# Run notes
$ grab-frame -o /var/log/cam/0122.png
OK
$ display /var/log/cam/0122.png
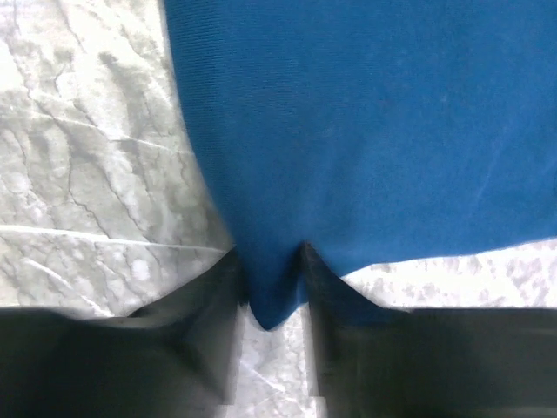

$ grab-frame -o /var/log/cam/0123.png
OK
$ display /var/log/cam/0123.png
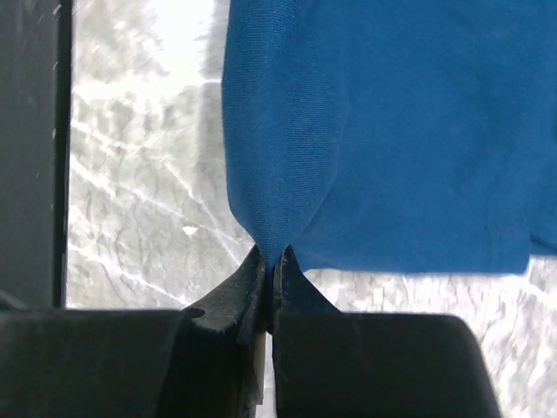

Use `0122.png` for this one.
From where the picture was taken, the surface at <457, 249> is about 19 cm away.
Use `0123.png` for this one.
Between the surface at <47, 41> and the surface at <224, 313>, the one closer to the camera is the surface at <224, 313>.
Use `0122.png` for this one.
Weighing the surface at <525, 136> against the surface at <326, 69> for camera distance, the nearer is the surface at <326, 69>.
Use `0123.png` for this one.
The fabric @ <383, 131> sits 20 cm from the camera.
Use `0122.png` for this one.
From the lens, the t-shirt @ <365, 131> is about 14 cm away.
